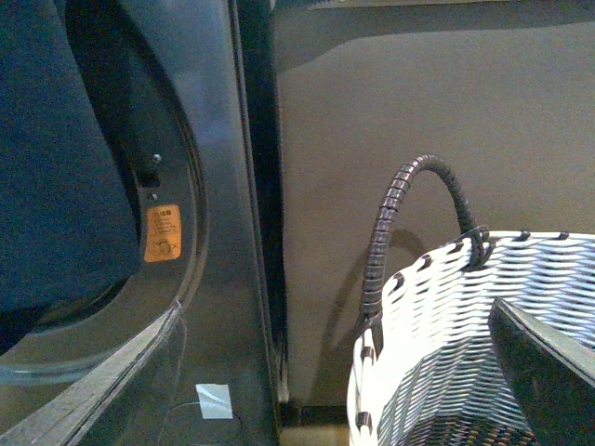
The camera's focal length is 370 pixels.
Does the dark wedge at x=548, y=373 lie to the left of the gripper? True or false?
False
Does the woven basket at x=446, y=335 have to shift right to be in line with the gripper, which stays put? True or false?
False
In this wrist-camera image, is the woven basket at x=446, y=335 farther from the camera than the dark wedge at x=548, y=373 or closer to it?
Farther
